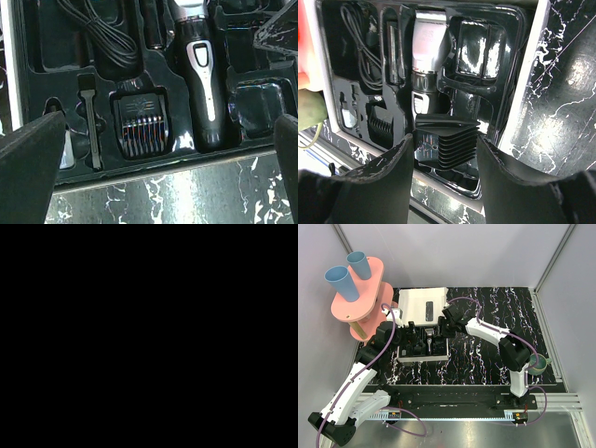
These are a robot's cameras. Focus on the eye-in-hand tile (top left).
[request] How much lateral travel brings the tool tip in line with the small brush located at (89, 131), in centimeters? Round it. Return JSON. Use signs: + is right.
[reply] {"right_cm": -7}
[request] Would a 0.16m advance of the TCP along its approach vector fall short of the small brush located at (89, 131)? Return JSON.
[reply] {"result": false}
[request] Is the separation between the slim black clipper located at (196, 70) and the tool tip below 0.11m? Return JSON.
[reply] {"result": false}
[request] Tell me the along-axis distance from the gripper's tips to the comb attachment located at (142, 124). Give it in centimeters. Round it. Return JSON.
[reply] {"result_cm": 9}
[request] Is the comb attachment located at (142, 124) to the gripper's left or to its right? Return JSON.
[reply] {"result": "left"}
